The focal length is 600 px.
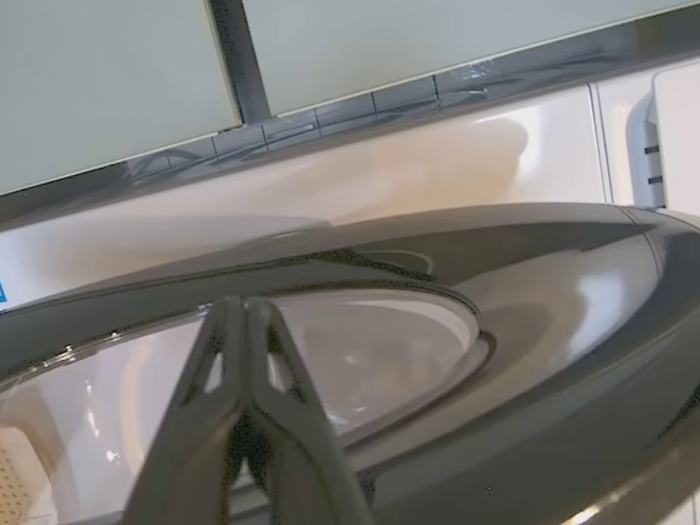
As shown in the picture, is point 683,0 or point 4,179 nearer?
point 683,0

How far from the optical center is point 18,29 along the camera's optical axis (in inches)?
19.05

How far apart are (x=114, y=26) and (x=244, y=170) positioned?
16.3 cm

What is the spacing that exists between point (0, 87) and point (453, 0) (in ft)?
1.327

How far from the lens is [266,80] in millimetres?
458

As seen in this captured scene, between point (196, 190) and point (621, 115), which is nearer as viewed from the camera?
point (621, 115)

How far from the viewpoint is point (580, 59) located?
0.436 meters

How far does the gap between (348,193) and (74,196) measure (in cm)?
28.0

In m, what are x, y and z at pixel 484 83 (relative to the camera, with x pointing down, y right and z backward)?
(-0.127, 0.094, -0.441)

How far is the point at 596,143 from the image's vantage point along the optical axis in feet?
1.432

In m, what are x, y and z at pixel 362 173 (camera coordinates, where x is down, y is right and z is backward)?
(-0.070, 0.010, -0.473)

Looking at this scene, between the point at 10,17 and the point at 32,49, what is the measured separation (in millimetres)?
35

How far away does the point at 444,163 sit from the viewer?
45.7 cm

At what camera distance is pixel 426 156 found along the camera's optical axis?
0.458 metres

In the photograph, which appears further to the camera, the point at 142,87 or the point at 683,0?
the point at 142,87

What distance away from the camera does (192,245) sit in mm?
523

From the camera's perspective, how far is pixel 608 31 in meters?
0.425

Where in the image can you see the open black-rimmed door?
(565,318)
